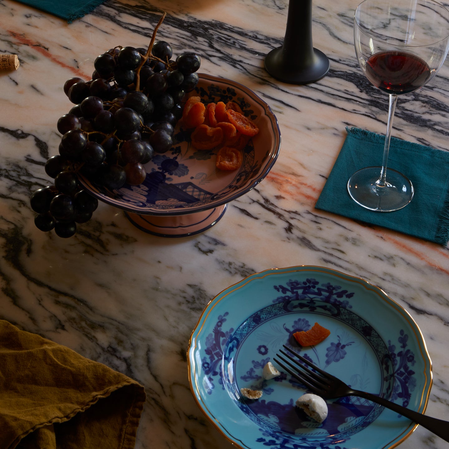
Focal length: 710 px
Q: Camera-to-footed compote dish range, in centimetres?
A: about 80.9 centimetres
Q: Where along the depth axis is the pedestal foot of compote at 177,222, counting from the camera, in centimetres?
A: about 79.4 centimetres
Q: Compute the norm of the vector from the bunch of dark grapes at 114,127 to the pile of dried apricots at 219,130. Use centimetres.
A: about 13.4 centimetres
Q: What distance is the bunch of dark grapes from the camera at, in centimetres?
A: about 73.4 centimetres
Q: Is the separation between the pile of dried apricots and the camera under 100 centimetres?
A: yes
Q: Determine the distance from the pedestal foot of compote at 177,222 to the dried apricot at 312,335. Use centimetres.
A: about 20.3 centimetres
